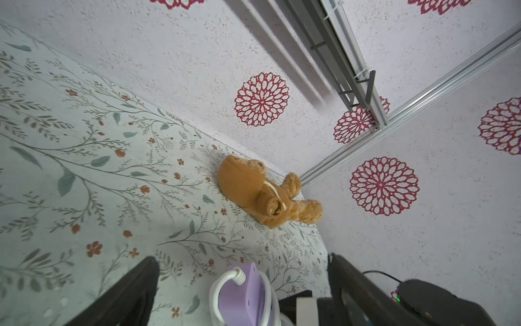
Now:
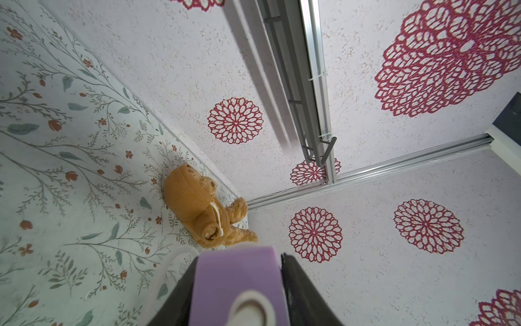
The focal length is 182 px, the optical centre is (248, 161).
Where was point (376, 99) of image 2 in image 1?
[411, 5]
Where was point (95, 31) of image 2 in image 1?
[122, 69]
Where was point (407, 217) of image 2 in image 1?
[499, 127]
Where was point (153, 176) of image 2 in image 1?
[206, 175]
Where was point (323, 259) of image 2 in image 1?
[402, 208]
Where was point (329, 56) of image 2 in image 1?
out of view
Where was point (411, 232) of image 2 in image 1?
[511, 141]
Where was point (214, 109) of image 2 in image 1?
[238, 97]
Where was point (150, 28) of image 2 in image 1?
[161, 43]
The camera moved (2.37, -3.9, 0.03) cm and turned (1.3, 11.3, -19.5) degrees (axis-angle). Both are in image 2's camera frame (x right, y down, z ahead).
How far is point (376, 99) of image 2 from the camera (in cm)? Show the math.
Match in image 1: (411, 5)
Lens distortion: small, but non-square pixels can throw off triangulation
Depth ≈ 51.4 cm
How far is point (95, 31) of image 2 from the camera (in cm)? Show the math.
Match in image 1: (122, 69)
Lens distortion: small, but non-square pixels can throw off triangulation
Depth ≈ 34.8 cm
